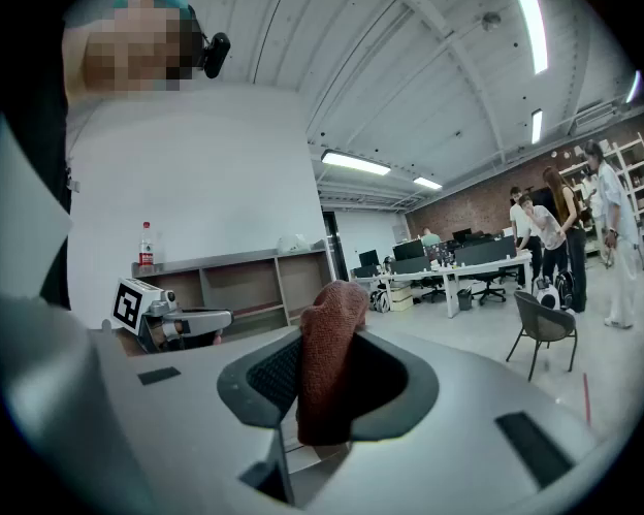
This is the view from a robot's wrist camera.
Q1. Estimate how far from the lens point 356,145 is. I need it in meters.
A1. 2.114 m.

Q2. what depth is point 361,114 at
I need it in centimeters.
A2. 151.9 cm.

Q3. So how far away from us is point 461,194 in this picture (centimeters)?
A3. 332.3 cm.

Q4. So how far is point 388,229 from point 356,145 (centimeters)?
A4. 338.0 cm.

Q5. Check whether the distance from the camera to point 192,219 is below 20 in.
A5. Nope.

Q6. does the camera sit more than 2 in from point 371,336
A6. Yep.

